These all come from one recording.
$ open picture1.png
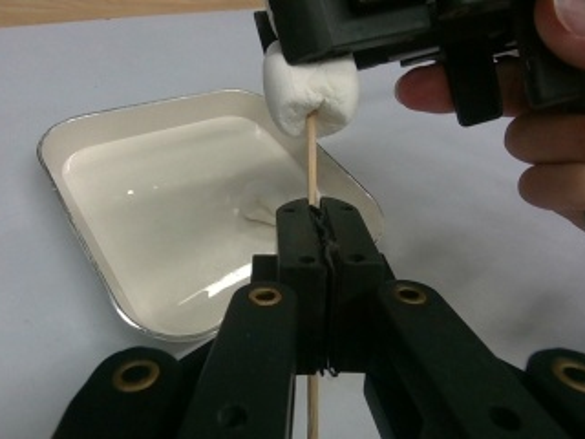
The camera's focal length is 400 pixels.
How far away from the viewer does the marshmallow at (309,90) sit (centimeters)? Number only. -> 8.9
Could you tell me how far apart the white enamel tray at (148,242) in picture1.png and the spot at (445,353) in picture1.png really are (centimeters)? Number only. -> 16.5
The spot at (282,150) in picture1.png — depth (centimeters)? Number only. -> 26.8
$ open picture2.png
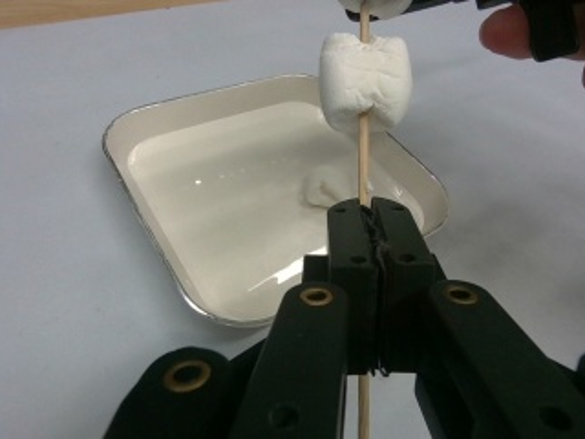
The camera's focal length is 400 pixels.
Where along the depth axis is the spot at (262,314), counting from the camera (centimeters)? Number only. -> 17.8
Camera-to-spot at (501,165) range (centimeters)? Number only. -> 26.8
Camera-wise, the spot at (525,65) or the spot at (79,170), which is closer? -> spot at (79,170)
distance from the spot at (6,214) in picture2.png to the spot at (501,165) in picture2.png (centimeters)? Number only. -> 29.4
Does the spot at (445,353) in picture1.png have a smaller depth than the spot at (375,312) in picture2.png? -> yep
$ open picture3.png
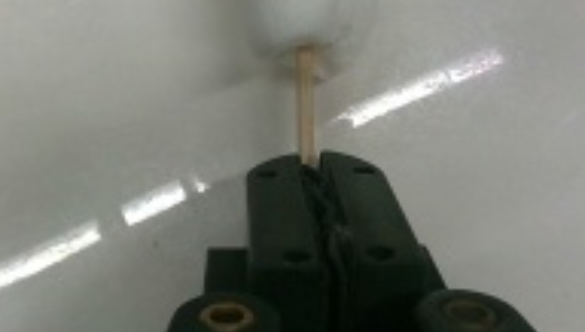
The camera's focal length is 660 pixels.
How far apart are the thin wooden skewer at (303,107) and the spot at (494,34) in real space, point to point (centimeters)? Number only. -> 4.9
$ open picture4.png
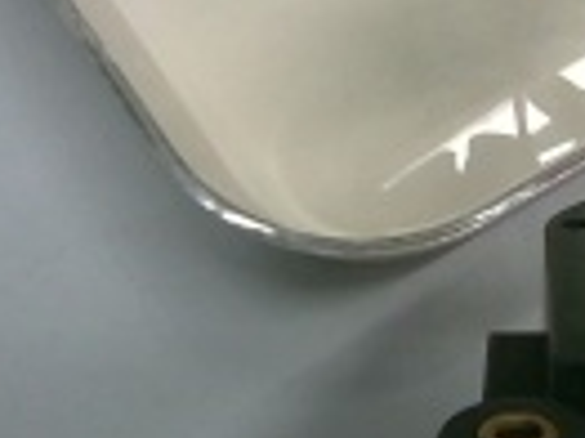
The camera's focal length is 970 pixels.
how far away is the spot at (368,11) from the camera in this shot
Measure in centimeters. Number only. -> 16.1
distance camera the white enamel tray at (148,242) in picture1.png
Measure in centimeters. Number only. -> 19.4
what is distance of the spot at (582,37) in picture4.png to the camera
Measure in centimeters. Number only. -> 15.5
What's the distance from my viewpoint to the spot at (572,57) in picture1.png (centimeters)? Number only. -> 11.6
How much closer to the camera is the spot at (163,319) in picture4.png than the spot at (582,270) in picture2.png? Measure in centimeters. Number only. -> 7.5
